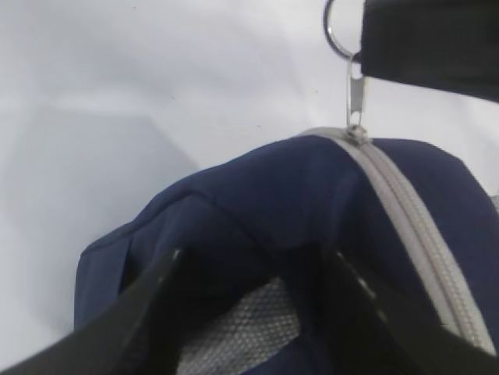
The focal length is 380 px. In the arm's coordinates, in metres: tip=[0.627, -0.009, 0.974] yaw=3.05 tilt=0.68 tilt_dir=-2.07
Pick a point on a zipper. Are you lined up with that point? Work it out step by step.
Zipper: pixel (432, 258)
Where the gripper would land if lowered straight down: (257, 276)
Gap right in the image ≈ 0.038 m
Gap up in the image ≈ 0.005 m
Image right, in the arm's axes = (cos(yaw), sin(yaw)) = (cos(3.05), sin(3.05)) = (-0.996, 0.091)
Image up, in the arm's axes = (-sin(yaw), cos(yaw)) = (-0.091, -0.996)
Move = gap right × image right + gap up × image up = 0.038 × (-0.996, 0.091) + 0.005 × (-0.091, -0.996) = (-0.038, -0.002) m
New position = tip + move = (0.627, -0.009) + (-0.038, -0.002) = (0.589, -0.011) m
Length of the move = √((-0.038)² + (-0.002)²) = 0.038 m
Lined up (within 0.02 m)? 0.038 ≥ 0.02, so no
